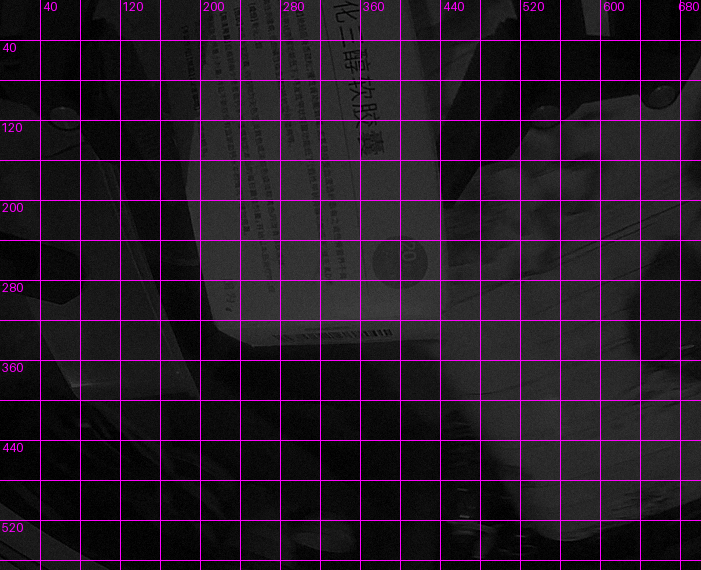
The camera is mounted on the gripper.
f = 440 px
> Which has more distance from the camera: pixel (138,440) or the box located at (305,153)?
Pixel (138,440), by depth.
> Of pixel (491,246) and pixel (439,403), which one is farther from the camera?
It's pixel (439,403).
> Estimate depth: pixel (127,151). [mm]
Its depth is about 87 millimeters.
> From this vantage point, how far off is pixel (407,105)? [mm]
I'd say 103 millimeters.
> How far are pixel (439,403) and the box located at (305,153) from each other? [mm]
I'd say 1095 millimeters.
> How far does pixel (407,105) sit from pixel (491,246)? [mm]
About 162 millimeters.
